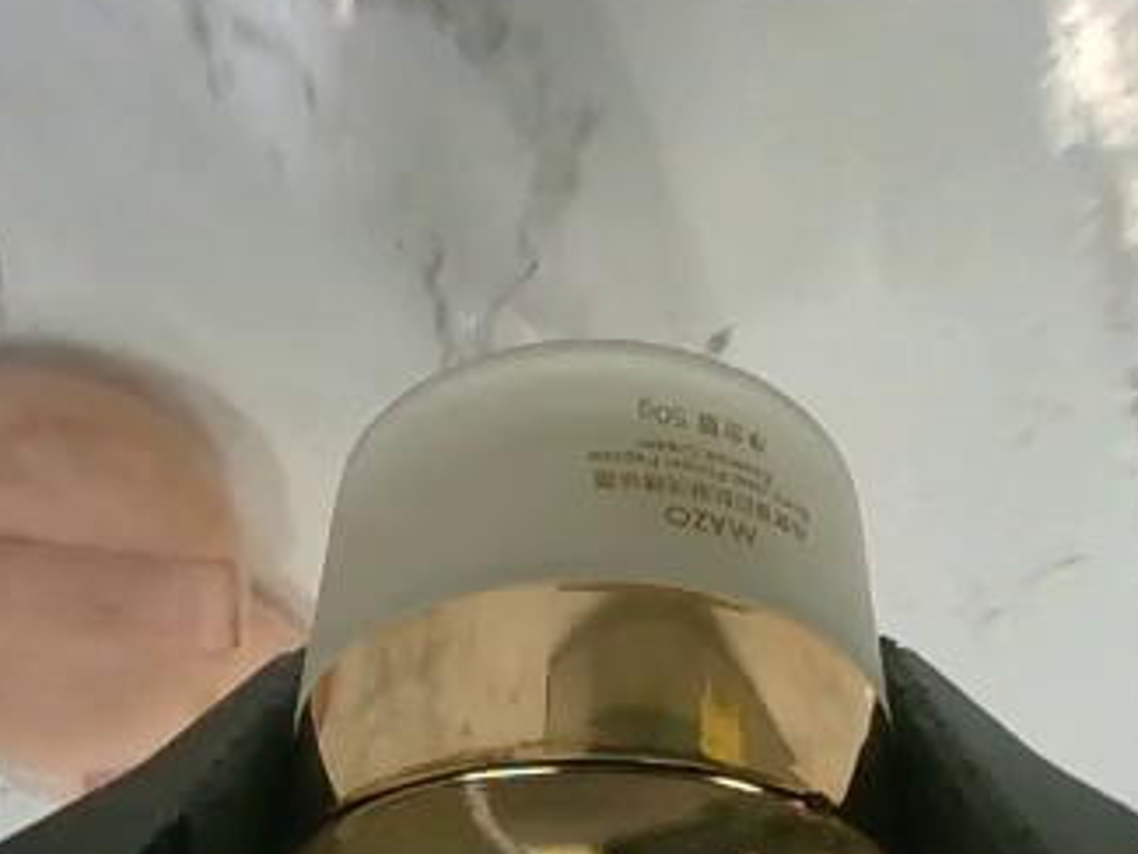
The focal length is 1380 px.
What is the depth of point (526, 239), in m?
0.178
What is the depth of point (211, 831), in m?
0.098
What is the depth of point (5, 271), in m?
0.180
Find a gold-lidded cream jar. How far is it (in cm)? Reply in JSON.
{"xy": [593, 813], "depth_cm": 10.7}
